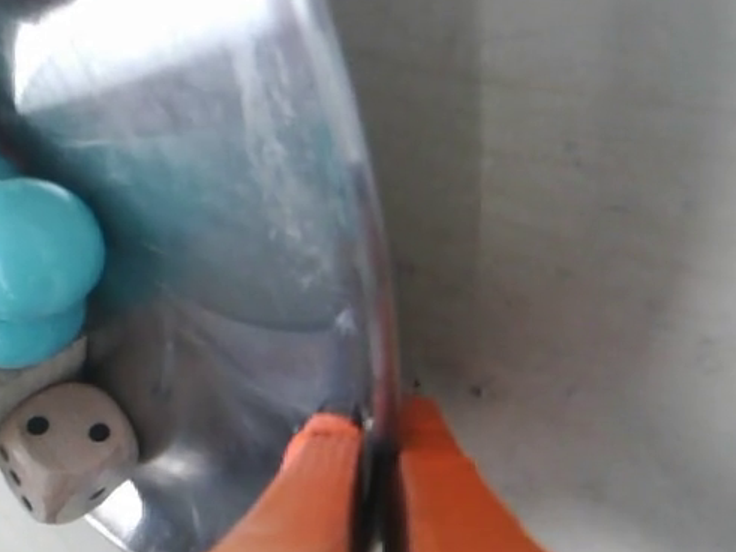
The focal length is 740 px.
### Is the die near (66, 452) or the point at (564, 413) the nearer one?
point at (564, 413)

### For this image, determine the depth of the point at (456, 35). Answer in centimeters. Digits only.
11.4

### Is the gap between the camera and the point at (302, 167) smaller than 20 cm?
yes

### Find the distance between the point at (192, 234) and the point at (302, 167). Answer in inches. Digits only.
1.3

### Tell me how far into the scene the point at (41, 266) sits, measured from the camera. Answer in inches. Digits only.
5.6

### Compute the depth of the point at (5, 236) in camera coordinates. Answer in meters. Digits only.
0.141

